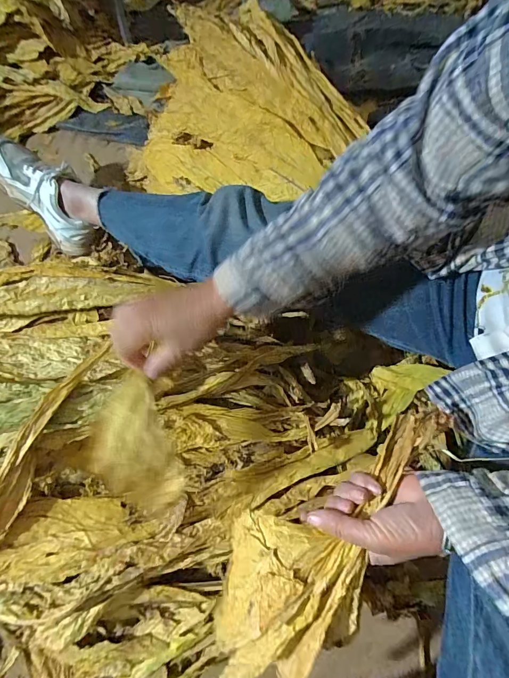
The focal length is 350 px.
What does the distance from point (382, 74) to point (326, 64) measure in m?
0.164

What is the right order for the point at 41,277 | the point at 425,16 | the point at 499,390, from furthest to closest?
the point at 425,16, the point at 41,277, the point at 499,390

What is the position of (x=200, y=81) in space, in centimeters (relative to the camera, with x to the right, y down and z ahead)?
(-9.6, -46.0, 63.3)

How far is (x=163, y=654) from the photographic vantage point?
49.6cm

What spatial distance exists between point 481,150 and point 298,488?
44.5 centimetres

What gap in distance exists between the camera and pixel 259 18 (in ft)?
1.980

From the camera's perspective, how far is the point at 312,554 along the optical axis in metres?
0.332

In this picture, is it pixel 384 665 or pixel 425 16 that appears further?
pixel 425 16

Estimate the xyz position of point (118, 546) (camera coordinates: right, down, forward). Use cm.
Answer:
(-17.2, 26.3, 44.9)

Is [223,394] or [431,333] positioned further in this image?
[223,394]

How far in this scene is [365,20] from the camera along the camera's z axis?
1.134 metres

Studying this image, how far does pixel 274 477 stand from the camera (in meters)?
0.502

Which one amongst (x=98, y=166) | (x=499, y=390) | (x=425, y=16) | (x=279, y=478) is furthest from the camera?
(x=425, y=16)

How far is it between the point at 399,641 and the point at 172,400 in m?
0.488

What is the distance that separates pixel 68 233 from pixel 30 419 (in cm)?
48.0

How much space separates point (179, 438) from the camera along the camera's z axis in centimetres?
48.4

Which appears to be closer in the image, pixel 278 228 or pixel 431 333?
pixel 278 228

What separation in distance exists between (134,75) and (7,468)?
3.446ft

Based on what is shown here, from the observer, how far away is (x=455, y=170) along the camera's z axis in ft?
0.853

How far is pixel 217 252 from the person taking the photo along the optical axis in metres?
0.555

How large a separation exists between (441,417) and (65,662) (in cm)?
61.6

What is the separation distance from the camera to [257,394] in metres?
0.527

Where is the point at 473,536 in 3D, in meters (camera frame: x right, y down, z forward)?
(0.159, 0.143, 0.257)
